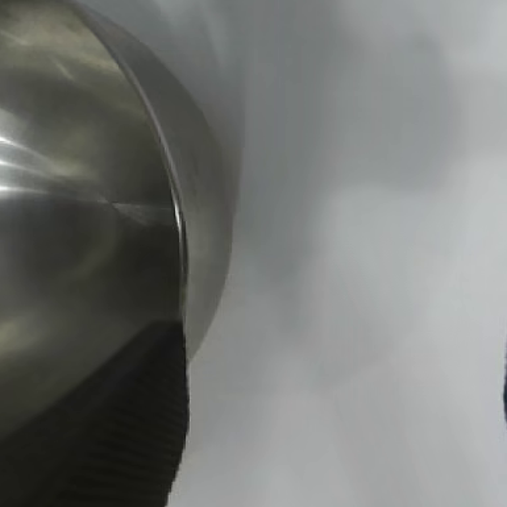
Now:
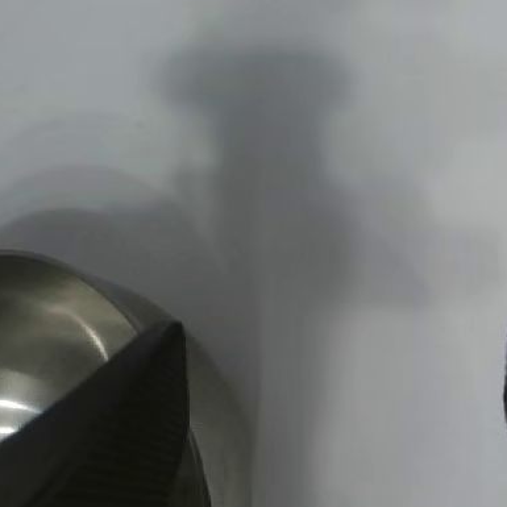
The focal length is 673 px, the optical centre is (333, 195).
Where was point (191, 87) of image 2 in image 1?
out of view
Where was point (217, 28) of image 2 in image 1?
out of view
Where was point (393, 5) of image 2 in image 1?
out of view
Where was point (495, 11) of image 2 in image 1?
out of view
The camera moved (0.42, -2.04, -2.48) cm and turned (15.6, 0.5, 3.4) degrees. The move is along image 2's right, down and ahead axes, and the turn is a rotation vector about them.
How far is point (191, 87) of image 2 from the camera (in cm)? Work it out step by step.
Same point in image 1: out of view, so can't triangulate
Estimated depth ≈ 32.8 cm
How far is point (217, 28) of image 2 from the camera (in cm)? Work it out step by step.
Same point in image 1: out of view, so can't triangulate
Estimated depth ≈ 33.0 cm
